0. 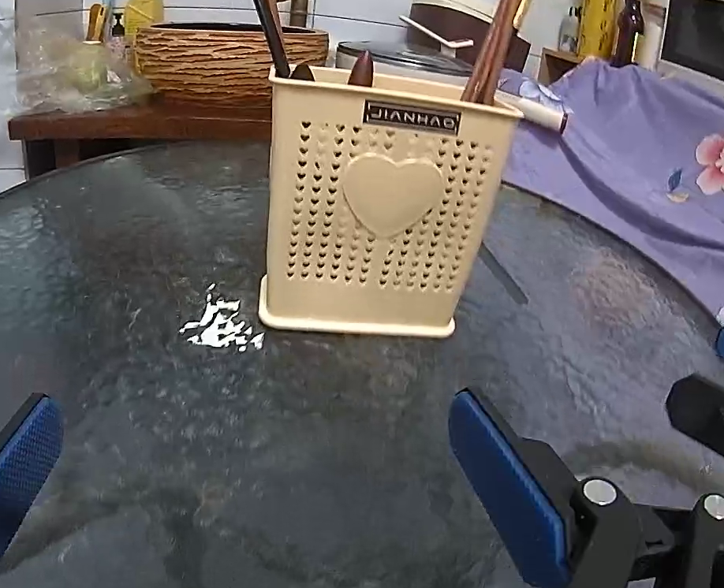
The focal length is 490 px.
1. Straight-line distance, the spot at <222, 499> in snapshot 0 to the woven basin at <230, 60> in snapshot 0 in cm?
71.3
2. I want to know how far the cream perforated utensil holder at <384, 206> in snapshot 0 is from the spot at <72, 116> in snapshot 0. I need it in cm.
68.1
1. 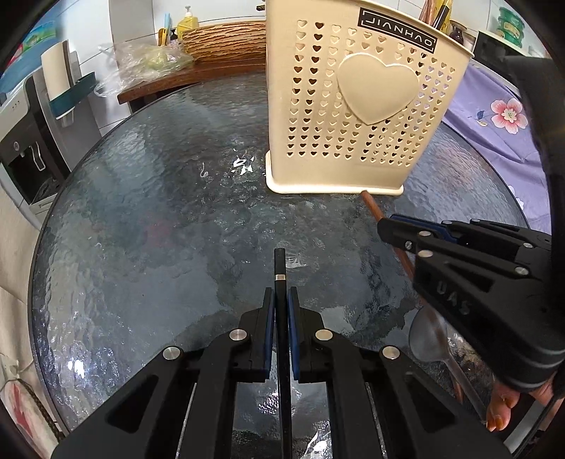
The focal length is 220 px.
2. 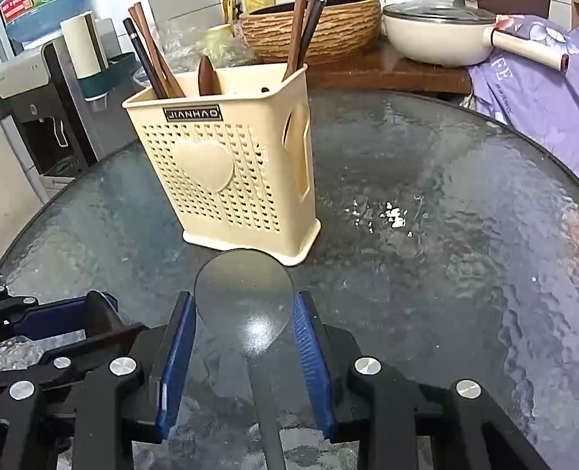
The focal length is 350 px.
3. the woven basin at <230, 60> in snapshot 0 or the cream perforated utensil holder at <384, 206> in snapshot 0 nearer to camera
cream perforated utensil holder
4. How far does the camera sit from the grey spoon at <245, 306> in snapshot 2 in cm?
11.9
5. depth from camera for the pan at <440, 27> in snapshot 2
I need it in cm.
56.8
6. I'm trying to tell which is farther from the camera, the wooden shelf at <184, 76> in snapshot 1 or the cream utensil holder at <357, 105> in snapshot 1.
wooden shelf
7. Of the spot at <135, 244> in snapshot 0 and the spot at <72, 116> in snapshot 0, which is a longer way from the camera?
spot at <72, 116> in snapshot 0
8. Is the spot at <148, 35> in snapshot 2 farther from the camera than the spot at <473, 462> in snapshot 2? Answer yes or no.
Yes.
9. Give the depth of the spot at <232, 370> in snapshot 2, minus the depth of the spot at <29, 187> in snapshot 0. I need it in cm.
-18.6
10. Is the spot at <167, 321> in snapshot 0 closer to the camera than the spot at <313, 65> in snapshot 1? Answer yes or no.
No.
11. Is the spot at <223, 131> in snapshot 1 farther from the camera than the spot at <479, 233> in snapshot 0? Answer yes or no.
No.
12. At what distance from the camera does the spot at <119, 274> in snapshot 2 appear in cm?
32.3
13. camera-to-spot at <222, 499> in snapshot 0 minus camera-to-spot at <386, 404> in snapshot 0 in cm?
-7.2
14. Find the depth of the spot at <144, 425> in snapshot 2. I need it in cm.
6.3
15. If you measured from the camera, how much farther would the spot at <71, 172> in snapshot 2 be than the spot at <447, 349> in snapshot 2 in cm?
68.8
